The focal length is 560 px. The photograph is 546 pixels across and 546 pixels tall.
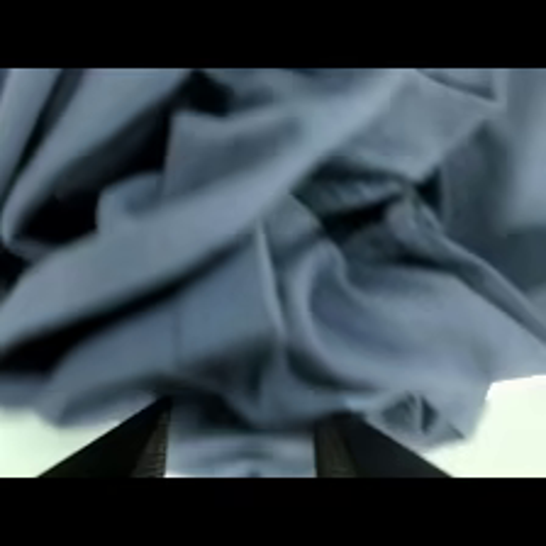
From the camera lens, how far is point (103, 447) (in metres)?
0.147
